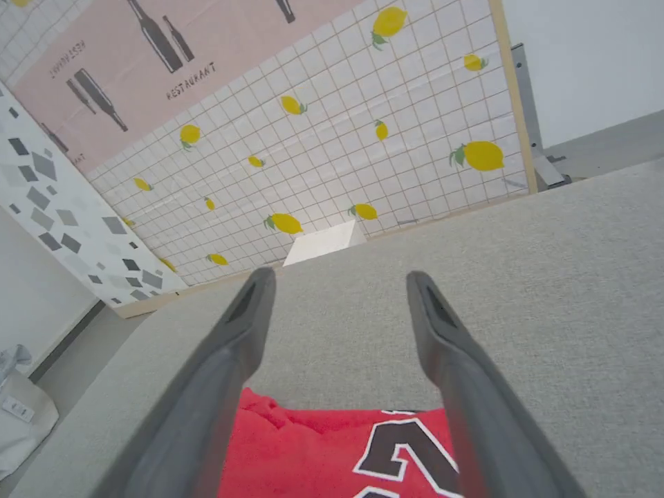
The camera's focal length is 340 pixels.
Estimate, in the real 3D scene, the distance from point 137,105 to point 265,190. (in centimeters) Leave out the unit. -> 41.6
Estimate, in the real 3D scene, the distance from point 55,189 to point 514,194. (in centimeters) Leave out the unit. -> 148.6
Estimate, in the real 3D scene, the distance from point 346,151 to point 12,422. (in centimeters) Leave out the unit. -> 146.9
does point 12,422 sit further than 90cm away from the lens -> Yes.
